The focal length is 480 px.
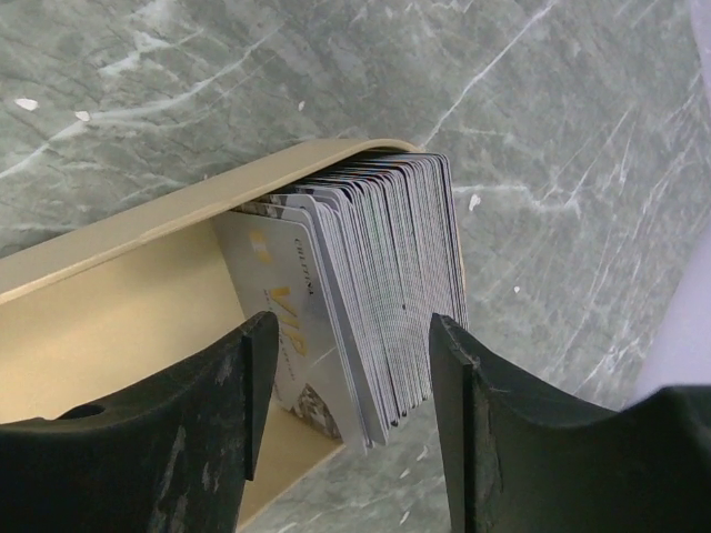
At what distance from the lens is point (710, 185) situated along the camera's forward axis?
1.590 ft

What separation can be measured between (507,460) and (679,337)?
57.3cm

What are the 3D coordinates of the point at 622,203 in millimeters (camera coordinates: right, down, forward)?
(210, -49, 370)

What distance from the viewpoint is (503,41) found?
24.5 cm

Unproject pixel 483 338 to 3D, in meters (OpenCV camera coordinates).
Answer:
(0.079, 0.044, 0.294)

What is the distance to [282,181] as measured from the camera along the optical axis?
0.136 metres

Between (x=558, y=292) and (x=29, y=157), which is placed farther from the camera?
(x=558, y=292)

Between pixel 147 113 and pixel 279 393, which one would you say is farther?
pixel 279 393

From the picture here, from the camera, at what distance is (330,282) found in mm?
137

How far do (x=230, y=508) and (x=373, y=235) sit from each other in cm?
7.7

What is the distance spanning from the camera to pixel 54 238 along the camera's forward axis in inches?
5.71

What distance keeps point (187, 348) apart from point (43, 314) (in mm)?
46

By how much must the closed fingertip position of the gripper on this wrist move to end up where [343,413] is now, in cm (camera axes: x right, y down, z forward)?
(-0.3, 3.1, 1.0)

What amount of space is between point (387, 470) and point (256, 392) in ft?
0.548

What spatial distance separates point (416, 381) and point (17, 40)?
0.153m

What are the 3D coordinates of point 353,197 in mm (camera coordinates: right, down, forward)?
(0, -19, 134)

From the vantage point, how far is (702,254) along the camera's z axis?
51.7 cm

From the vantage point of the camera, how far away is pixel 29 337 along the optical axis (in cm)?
14.1

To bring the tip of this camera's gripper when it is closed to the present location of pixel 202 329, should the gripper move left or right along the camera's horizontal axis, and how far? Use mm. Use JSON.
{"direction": "left", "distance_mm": 54}

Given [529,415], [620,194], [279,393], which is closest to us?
[529,415]

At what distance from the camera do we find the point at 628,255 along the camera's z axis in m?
0.398

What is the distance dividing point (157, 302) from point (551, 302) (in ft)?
0.880

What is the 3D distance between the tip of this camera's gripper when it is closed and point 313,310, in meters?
0.013

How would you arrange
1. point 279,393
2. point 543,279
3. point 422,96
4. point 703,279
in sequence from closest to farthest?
1. point 279,393
2. point 422,96
3. point 543,279
4. point 703,279

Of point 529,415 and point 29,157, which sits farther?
point 29,157

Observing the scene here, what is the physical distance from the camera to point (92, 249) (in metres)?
0.119

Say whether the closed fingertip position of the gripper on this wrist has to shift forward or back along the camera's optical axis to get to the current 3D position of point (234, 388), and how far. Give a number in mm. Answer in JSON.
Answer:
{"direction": "back", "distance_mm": 43}
